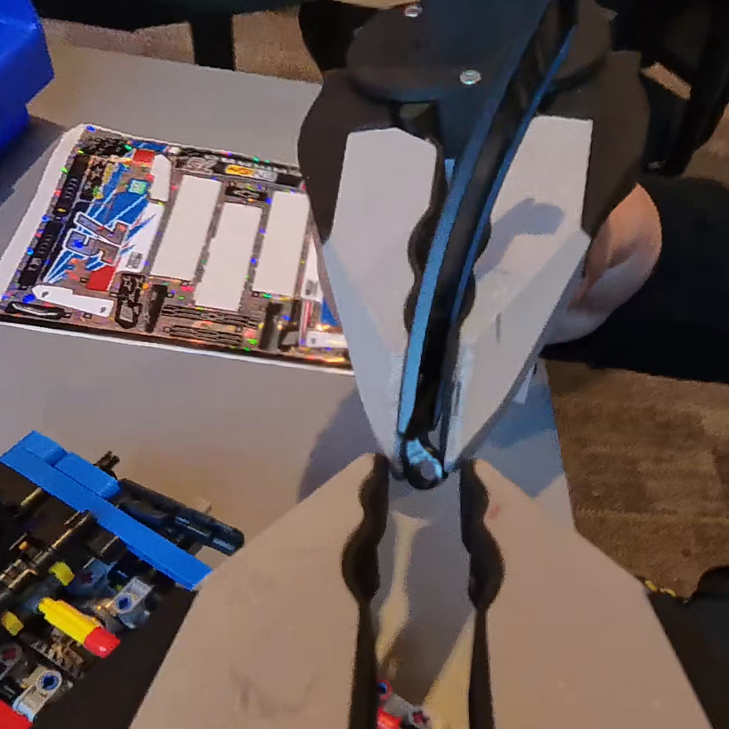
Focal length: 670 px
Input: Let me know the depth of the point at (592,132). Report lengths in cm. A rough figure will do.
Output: About 18 cm
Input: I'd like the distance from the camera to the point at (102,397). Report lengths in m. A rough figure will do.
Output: About 0.32 m
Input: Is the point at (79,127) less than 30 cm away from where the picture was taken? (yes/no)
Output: No
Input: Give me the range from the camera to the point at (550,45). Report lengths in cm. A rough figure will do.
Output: About 13 cm
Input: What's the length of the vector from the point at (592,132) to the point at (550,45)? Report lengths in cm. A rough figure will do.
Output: About 5 cm
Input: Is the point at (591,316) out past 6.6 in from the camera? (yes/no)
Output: Yes
